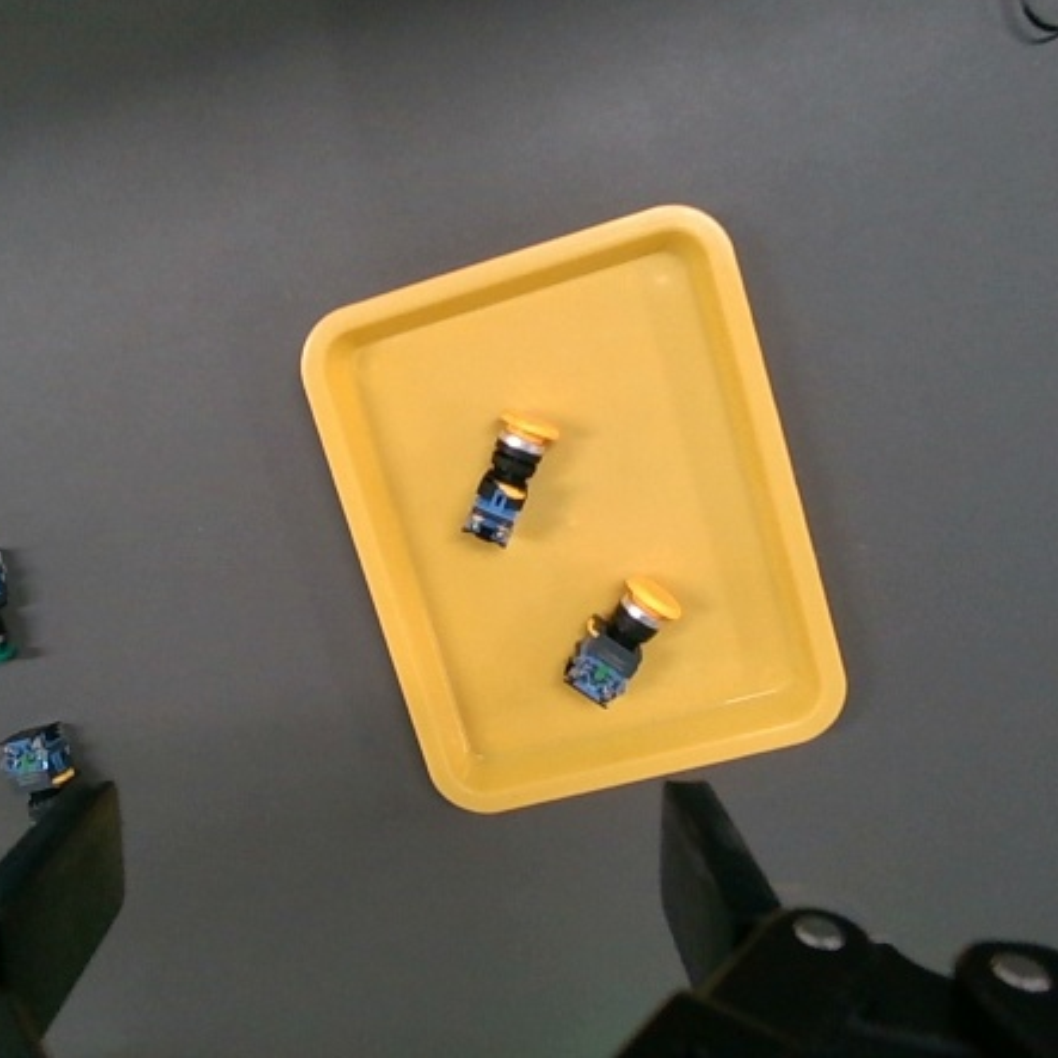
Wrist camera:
Along the viewing direction, how far away is the yellow tray seen at column 610, row 330, in cm? Answer in JSON.
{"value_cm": 56.6}

Give your best guess for how wide the yellow tray seen at column 610, row 330 is. Report lengths in cm. Answer in JSON.
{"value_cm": 26.3}

